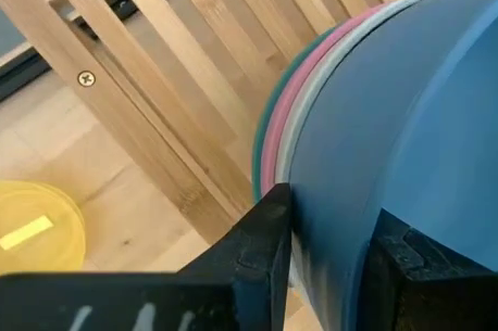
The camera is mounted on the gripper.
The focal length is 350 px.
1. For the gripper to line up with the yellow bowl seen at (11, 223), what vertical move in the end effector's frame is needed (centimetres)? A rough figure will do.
Down: 13 centimeters
